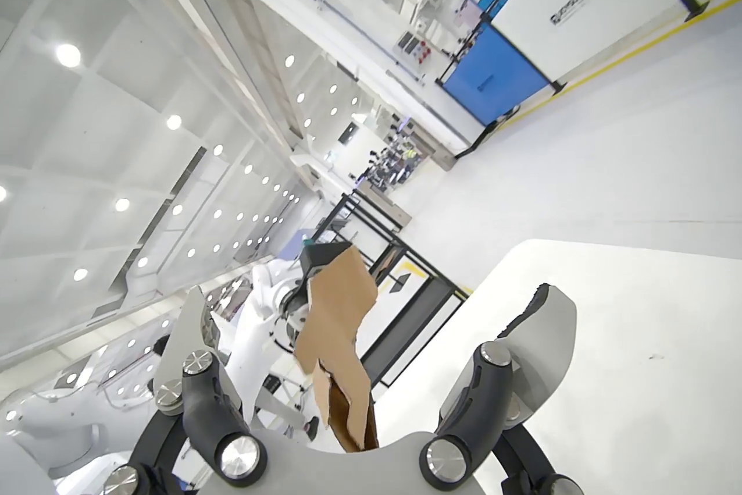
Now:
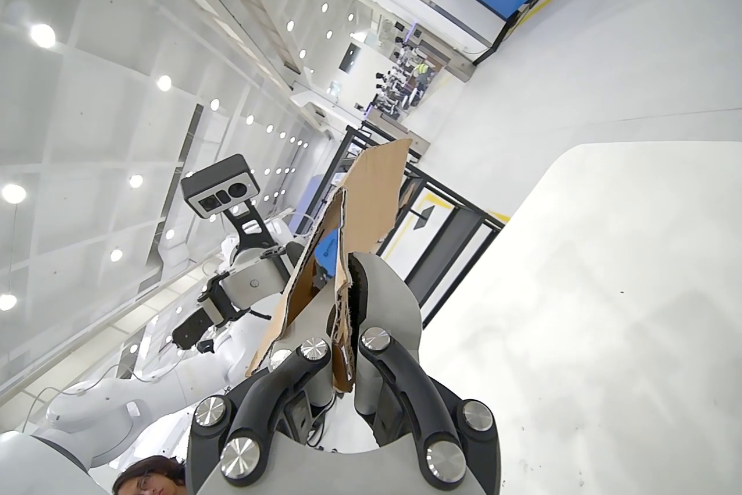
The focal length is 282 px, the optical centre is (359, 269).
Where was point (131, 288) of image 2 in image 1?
[85, 312]
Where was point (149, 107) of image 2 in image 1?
[154, 141]
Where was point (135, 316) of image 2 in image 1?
[83, 343]
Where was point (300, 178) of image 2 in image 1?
[286, 229]
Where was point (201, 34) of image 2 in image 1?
[220, 88]
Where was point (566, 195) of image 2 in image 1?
[517, 277]
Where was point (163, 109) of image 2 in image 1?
[166, 144]
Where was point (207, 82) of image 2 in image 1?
[215, 129]
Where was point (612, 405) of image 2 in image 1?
[543, 449]
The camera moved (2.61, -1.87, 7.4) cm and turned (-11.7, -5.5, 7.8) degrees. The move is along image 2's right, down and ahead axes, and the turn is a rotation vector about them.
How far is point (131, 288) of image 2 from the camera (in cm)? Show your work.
In image 1: (85, 312)
Lens distortion: too large to triangulate
Estimated depth ≈ 473.0 cm
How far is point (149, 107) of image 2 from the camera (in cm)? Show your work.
In image 1: (154, 141)
Lens distortion: small
Corrected for the turn = (154, 141) rotated by (11.7, 5.5, -7.8) degrees = (154, 106)
Disparity in x = 154 − 149 = 5 px, too small to triangulate
Estimated depth ≈ 357.4 cm
